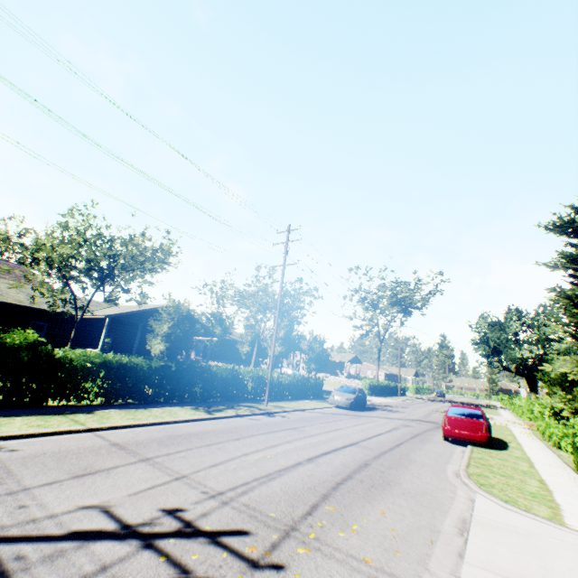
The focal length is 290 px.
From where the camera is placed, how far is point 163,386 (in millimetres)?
14562

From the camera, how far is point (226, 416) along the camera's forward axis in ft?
41.7

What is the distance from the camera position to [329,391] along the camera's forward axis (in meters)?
35.4

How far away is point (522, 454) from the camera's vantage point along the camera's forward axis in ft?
39.3

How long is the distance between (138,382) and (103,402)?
67.4 inches

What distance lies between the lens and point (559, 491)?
7.70 metres

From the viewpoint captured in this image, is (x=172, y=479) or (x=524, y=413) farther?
(x=524, y=413)

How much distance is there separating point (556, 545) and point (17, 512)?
8482 millimetres

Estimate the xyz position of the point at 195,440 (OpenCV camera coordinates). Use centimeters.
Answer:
(-282, 456, 872)

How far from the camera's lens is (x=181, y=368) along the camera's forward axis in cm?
1500

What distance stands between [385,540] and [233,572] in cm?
245

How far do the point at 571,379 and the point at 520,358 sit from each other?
93.4 ft

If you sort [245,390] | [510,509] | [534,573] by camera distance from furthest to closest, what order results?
[245,390] > [510,509] > [534,573]

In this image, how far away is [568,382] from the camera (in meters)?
12.4

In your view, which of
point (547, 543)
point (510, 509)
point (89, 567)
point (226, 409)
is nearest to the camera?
point (89, 567)

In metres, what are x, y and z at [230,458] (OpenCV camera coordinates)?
(-1.50, 4.36, 7.45)

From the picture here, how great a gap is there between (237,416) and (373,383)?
106ft

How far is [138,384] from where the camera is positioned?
1290 cm

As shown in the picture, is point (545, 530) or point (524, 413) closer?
point (545, 530)

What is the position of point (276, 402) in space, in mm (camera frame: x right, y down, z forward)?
(-828, 7697, 19625)

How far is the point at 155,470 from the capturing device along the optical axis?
20.1 feet

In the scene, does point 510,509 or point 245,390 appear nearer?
point 510,509

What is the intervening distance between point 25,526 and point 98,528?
890 mm
